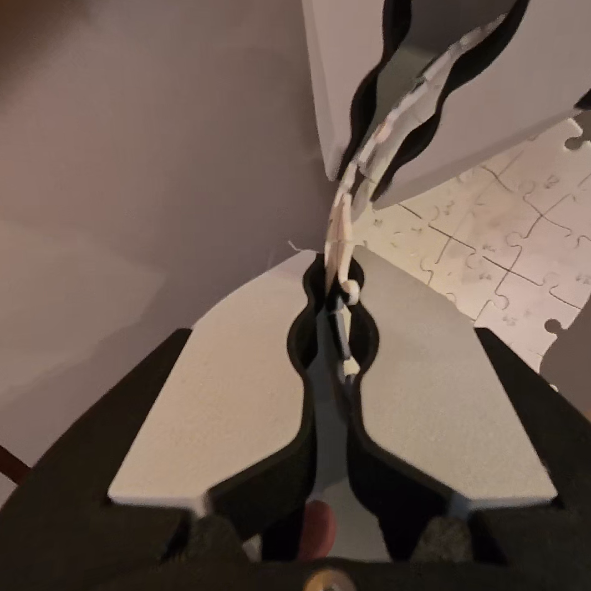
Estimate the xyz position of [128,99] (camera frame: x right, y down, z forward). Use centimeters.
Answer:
(-5.1, -6.1, 14.3)

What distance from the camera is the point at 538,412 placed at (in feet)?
0.238

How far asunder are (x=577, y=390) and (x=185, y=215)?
199 mm

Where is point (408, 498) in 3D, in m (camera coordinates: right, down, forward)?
(0.017, 0.030, 0.066)

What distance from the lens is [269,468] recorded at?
2.67 inches

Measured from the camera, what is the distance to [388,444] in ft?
0.227

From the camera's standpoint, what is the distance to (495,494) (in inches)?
2.41

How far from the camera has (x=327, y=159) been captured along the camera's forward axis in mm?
125

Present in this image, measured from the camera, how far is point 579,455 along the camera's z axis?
0.065 m

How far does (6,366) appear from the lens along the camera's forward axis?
0.500ft

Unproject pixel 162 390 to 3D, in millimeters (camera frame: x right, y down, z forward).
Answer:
(-23, 17, 82)

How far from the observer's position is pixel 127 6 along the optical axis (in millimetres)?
137

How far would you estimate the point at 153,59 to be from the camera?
5.58 inches
